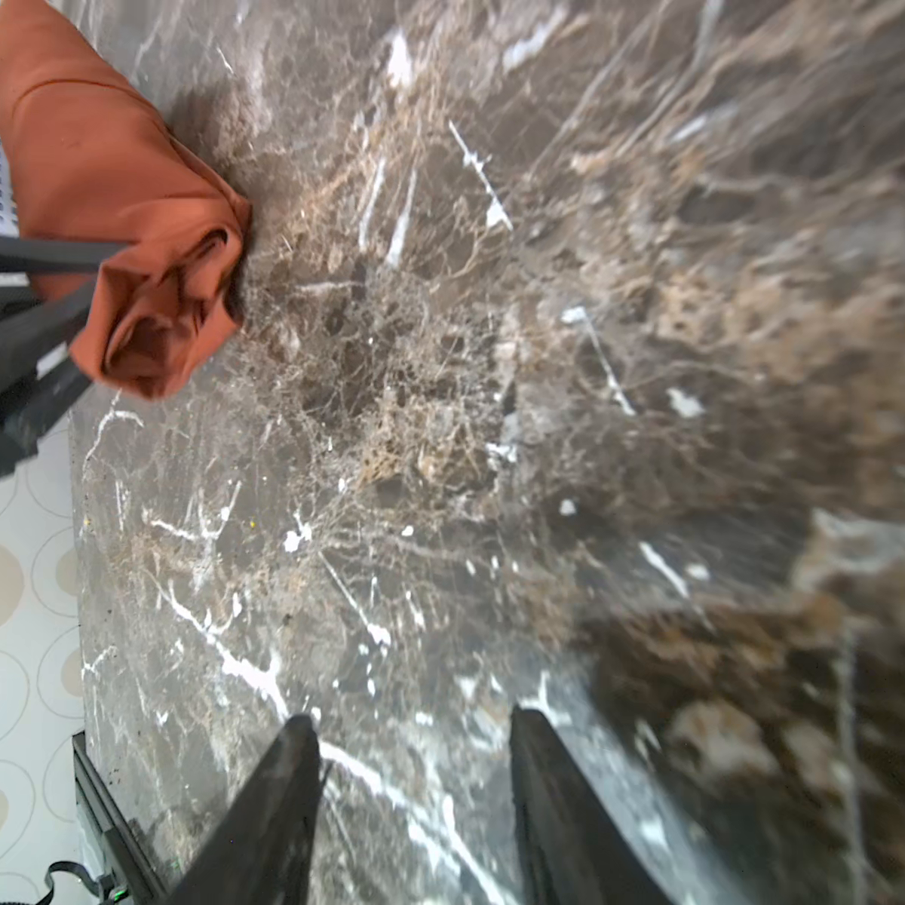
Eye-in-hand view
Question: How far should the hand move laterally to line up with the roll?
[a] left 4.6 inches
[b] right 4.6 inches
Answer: a

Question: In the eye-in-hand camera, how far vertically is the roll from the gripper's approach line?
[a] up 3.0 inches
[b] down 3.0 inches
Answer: a

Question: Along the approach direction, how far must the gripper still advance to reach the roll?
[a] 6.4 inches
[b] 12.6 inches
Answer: a

